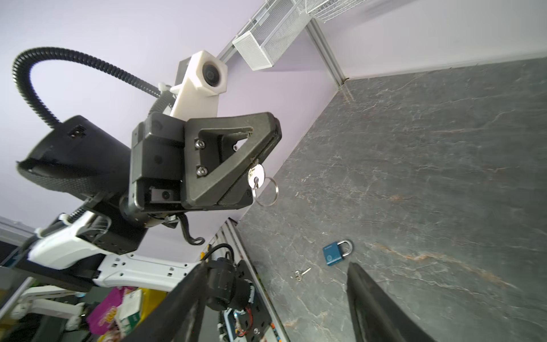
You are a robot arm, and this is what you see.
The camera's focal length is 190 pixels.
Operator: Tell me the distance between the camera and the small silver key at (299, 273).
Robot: The camera is 17.5 in from the small silver key at (299, 273).
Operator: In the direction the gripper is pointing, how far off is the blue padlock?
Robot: Close to 8.9 in.
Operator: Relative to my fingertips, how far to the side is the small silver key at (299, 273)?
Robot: Roughly 2.2 in right.
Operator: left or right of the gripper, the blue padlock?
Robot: Confirmed: right.
